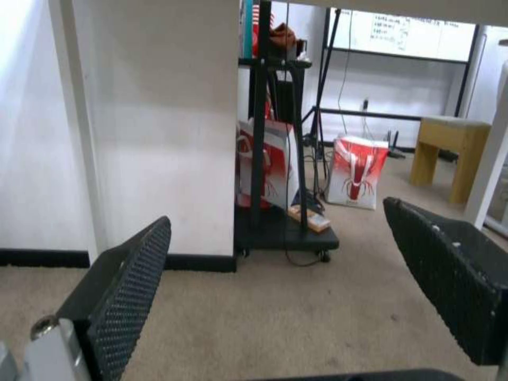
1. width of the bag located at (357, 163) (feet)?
roughly 0.9 ft
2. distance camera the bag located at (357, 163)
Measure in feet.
About 4.7 ft from the camera.
